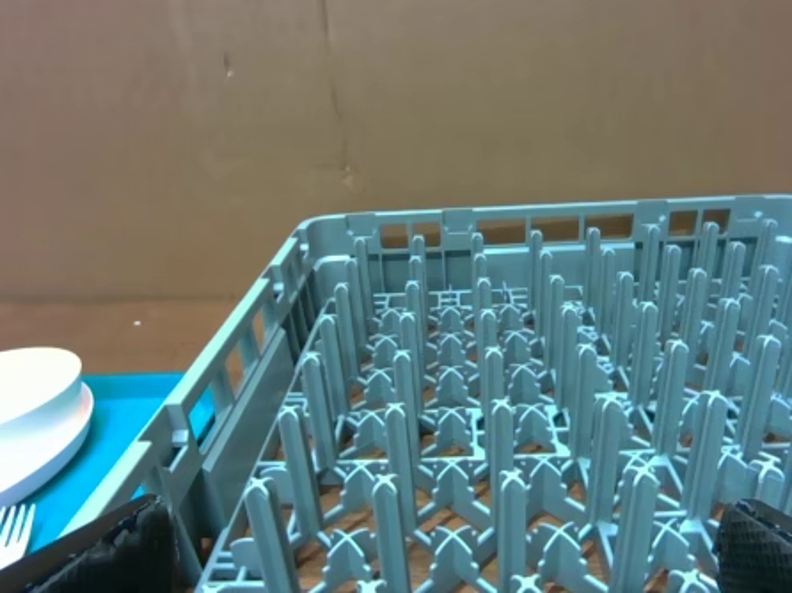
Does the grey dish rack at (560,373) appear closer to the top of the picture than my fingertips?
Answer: Yes.
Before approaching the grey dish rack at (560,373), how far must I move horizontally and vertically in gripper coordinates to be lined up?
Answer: Move 3.1 in right and 5.4 in down.
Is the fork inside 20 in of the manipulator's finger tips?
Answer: yes
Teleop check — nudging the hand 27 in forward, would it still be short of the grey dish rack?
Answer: no
